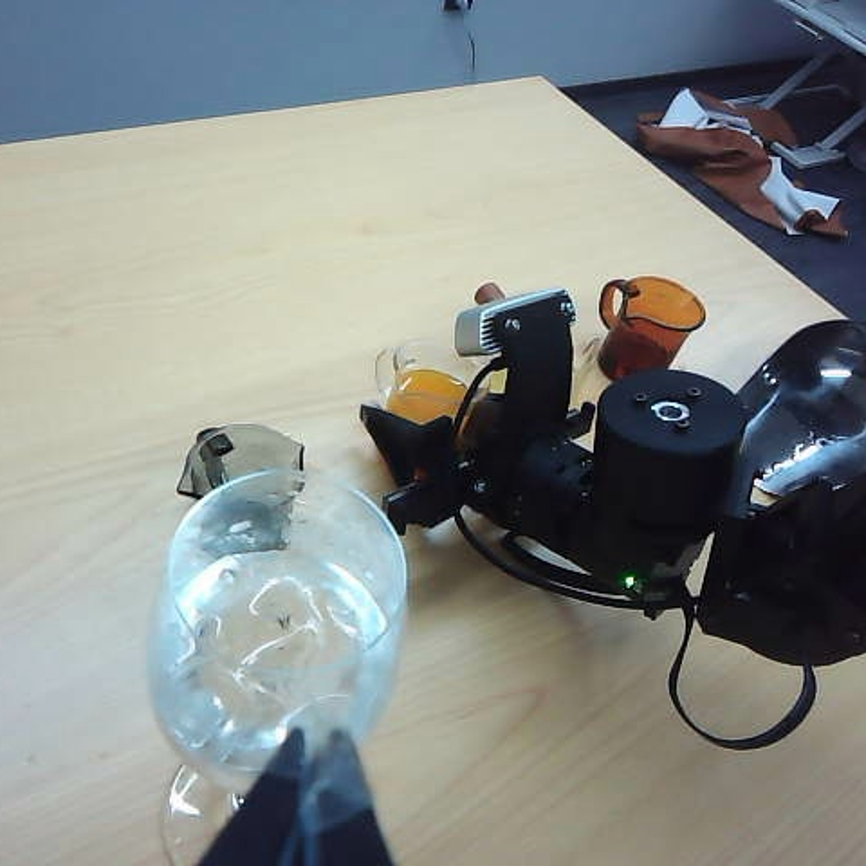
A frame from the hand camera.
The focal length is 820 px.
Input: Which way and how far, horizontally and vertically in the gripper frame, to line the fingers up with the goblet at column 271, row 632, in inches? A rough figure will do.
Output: 1 in left and 3 in down.
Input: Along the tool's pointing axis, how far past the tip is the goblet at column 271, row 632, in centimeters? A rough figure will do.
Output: 11 cm.
